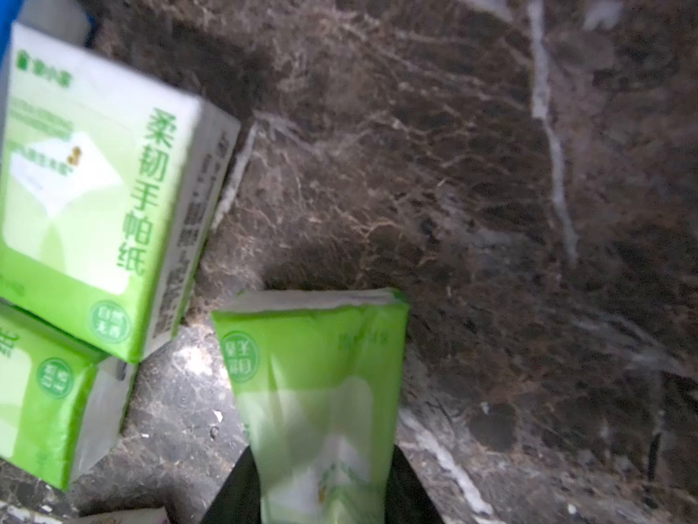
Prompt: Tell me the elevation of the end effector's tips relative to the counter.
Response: The tool tip's height over the counter is 2.1 cm.

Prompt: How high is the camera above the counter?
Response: The lens's height over the counter is 10.3 cm.

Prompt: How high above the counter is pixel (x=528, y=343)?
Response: Pixel (x=528, y=343) is 0.0 cm above the counter.

